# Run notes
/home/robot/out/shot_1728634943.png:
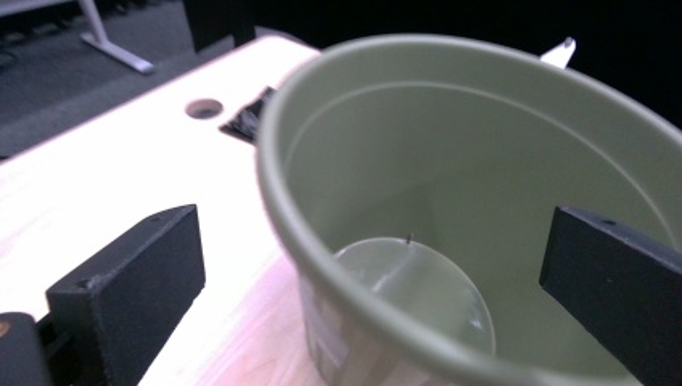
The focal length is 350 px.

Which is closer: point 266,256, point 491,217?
Point 491,217
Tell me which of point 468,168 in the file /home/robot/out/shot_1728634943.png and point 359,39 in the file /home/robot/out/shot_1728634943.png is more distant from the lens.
Point 359,39 in the file /home/robot/out/shot_1728634943.png
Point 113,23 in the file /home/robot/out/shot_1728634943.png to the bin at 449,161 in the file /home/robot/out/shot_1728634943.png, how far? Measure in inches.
93.9 inches
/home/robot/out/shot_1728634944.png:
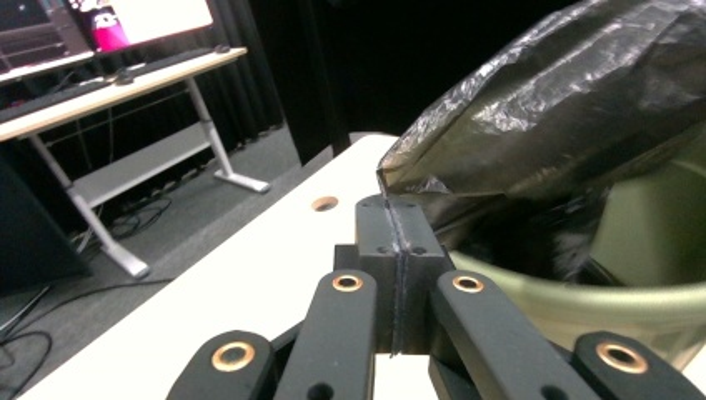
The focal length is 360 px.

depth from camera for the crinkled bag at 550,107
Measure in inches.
4.2 inches
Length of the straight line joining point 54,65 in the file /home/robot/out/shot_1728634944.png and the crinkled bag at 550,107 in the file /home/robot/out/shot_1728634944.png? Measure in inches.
80.3 inches
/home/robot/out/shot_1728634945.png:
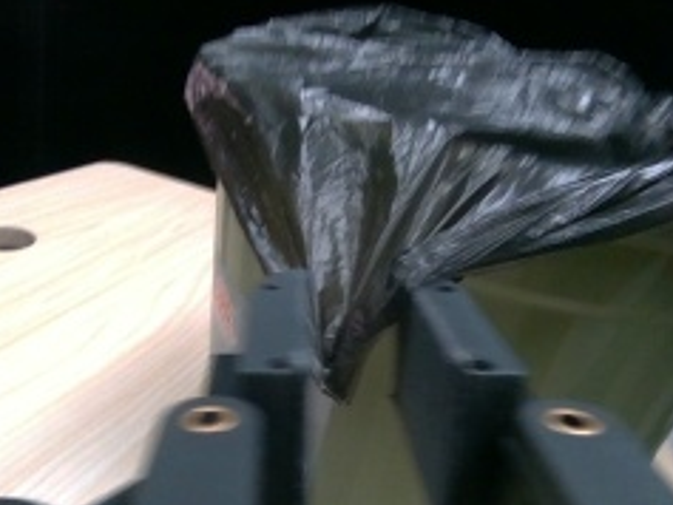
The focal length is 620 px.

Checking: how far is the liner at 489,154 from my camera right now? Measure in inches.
5.0 inches
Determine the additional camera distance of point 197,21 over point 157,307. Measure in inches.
41.0 inches
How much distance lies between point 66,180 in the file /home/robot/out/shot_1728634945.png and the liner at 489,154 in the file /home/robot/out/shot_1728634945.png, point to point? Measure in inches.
23.6 inches
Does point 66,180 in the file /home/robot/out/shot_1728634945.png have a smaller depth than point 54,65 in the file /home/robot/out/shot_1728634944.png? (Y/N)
Y
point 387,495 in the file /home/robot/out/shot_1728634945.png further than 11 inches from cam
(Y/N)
N
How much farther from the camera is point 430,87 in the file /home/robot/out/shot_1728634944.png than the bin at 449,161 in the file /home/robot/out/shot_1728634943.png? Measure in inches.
50.5 inches
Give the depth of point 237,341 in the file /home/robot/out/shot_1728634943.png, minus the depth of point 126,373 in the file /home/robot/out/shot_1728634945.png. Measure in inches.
-3.2 inches
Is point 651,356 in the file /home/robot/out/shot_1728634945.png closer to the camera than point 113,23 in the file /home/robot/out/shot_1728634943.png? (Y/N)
Y
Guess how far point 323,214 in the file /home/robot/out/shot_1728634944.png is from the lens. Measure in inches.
22.6 inches
